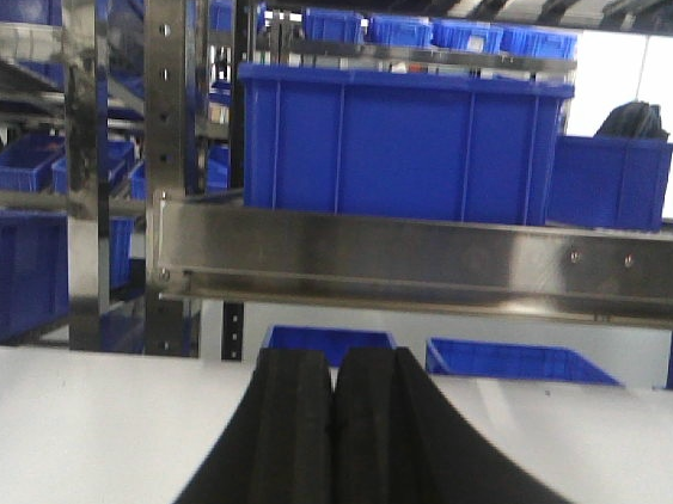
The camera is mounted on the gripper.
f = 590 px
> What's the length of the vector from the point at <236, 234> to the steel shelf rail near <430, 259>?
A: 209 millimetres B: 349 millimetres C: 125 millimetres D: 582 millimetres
A
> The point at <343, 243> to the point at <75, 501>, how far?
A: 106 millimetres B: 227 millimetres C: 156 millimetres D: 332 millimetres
D
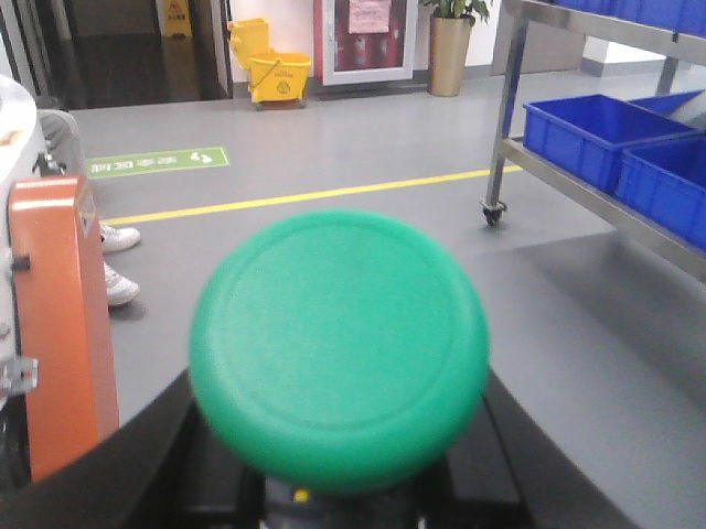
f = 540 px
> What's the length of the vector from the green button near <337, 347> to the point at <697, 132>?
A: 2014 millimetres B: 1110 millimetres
A
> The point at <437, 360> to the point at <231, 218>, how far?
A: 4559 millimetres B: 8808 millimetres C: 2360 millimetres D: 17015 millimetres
C
